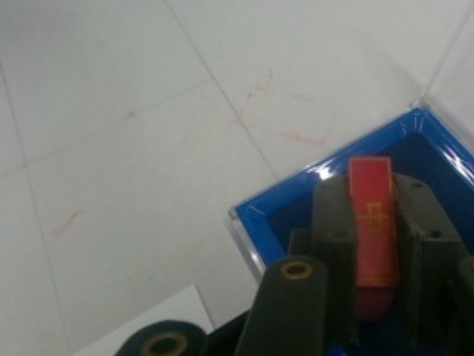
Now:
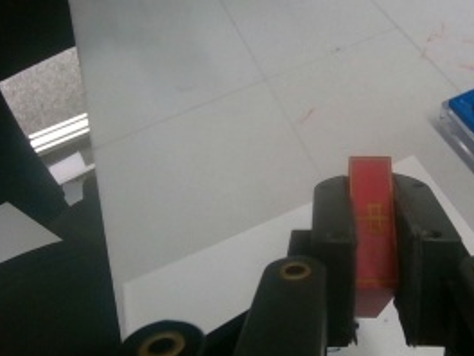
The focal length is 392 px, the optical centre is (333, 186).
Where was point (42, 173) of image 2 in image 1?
out of view
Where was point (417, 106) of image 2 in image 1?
[216, 201]
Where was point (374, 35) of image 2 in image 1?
[181, 91]
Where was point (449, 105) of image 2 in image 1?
[238, 213]
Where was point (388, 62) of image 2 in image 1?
[192, 131]
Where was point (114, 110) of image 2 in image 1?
out of view
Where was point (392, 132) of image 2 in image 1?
[175, 245]
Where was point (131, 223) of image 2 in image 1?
out of view
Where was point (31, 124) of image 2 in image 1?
out of view
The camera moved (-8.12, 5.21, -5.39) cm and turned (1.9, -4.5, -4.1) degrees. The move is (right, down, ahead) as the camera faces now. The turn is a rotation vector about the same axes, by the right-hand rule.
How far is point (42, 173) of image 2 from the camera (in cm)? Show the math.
Same point in image 1: out of view, so can't triangulate
Depth: about 37.9 cm
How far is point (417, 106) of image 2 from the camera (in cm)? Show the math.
Same point in image 1: (216, 201)
Lens distortion: small
With the camera's turn undone = (216, 201) rotated by (-1.9, 4.5, 4.1) degrees = (247, 206)
Parallax in x = 247 - 417 = -170 px
Pixels from centre = 247 - 333 = -86 px
Depth = (focal length * move right - pixels from centre * move ahead) / parallax = (392 * (-8.12) - (-86) * (-5.39)) / (-170) = (-3183.04 - 463.54) / (-170) = -3646.58 / (-170) = 21.5 cm
